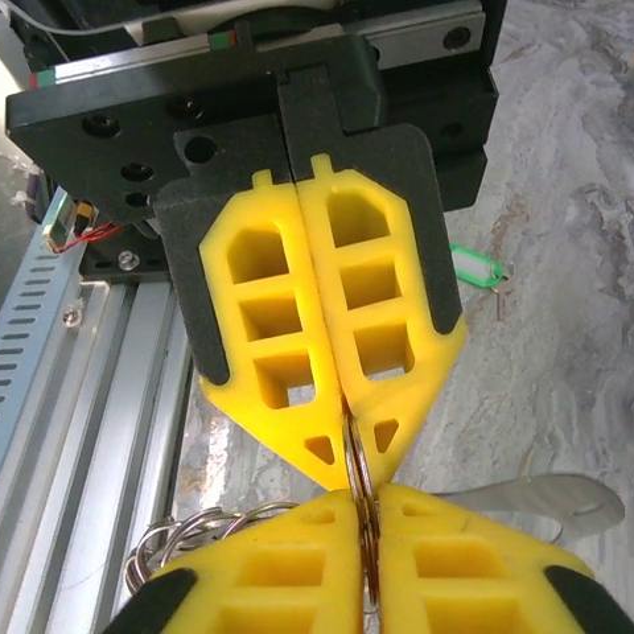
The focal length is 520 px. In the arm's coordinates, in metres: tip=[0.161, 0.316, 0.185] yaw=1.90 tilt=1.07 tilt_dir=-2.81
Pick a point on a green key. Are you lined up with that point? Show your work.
Green key: pixel (476, 268)
Going straight down, the gripper lands at: (376, 619)
Error right in the picture ~ 0.068 m
Error up in the picture ~ 0.194 m
Picture right, in the arm's axes = (cos(yaw), sin(yaw)) = (cos(1.90), sin(1.90)) = (-0.323, 0.946)
Picture up, in the arm's axes = (-sin(yaw), cos(yaw)) = (-0.946, -0.323)
Move = error right * picture right + error up * picture up = 0.068 * (-0.323, 0.946) + 0.194 * (-0.946, -0.323) = (-0.205, 0.002) m
Goal = tip + move = (0.161, 0.316) + (-0.205, 0.002) = (-0.044, 0.318) m
Length of the move = sqrt((-0.205)**2 + 0.002**2) = 0.205 m
Lined up (within 0.02 m)? 0.205 >= 0.02, so no
